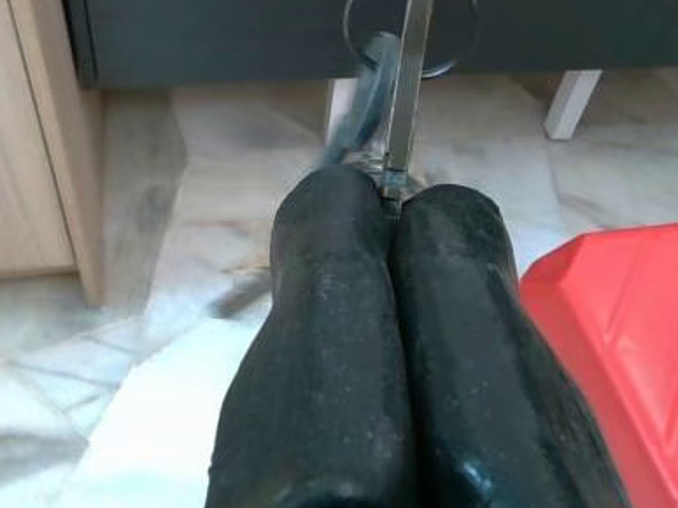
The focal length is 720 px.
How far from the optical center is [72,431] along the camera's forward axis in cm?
78.7

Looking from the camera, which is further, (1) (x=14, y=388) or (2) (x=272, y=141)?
(2) (x=272, y=141)

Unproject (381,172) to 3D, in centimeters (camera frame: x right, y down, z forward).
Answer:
(0.6, -1.2, 10.3)

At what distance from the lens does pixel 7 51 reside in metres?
0.58

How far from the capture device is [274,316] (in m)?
0.07

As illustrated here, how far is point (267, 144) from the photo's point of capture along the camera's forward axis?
1.09 meters

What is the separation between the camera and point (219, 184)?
102.9cm

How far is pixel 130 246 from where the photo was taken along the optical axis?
942 mm

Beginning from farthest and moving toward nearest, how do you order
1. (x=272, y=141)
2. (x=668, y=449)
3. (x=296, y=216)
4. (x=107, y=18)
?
(x=272, y=141) > (x=107, y=18) > (x=668, y=449) > (x=296, y=216)

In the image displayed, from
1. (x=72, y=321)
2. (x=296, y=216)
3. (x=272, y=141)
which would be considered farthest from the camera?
(x=272, y=141)

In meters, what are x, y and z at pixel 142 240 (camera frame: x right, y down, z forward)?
(-0.263, -0.018, 0.950)

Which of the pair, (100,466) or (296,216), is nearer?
(296,216)

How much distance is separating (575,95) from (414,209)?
111.1 cm

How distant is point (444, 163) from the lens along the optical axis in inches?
43.90

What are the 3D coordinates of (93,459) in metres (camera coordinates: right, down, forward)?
(-0.262, 0.219, 0.772)

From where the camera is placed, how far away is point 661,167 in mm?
1178

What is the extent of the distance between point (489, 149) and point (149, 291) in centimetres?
58.5

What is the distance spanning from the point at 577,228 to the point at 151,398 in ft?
2.14

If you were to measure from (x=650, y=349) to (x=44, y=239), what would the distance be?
61.6 cm

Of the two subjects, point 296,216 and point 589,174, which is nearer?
point 296,216

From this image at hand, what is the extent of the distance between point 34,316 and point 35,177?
0.23 meters

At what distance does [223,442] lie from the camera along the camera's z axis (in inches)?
2.53
